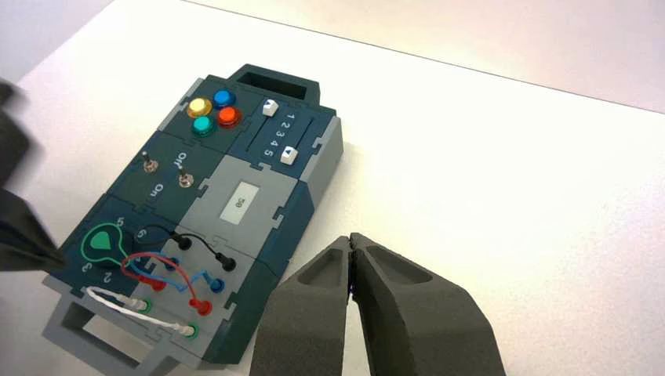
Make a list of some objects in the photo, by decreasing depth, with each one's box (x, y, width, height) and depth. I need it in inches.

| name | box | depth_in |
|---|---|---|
| modular control panel box | [43, 65, 300, 310] | 13.7 |
| black cable | [180, 233, 56, 38] | 12.9 |
| white cable | [85, 286, 110, 50] | 12.2 |

